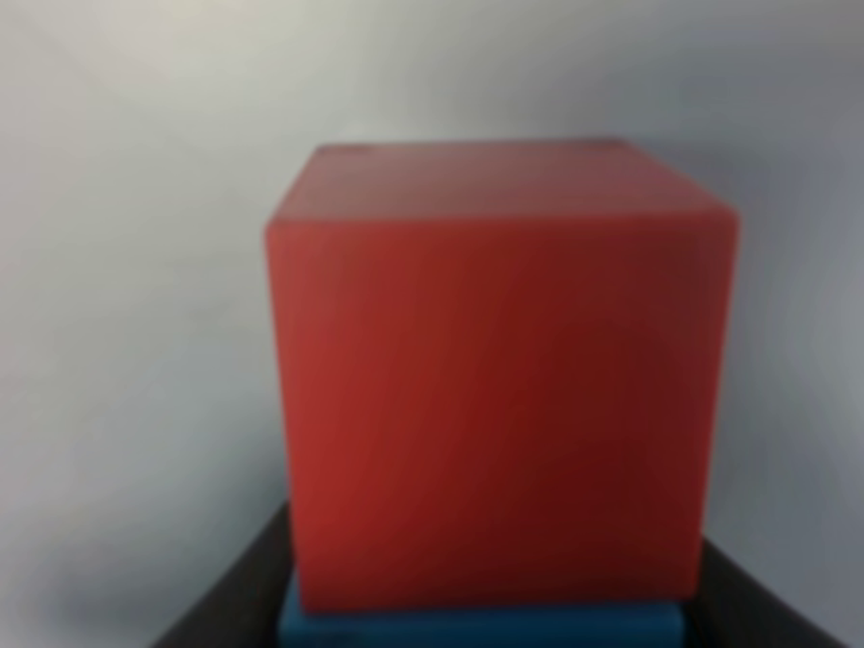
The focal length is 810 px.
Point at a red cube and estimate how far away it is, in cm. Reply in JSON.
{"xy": [500, 311], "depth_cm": 7.2}
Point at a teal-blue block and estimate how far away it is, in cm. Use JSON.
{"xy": [652, 624], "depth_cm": 8.6}
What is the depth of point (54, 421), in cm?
11.9
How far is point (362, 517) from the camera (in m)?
0.081
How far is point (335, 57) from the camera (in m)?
0.106
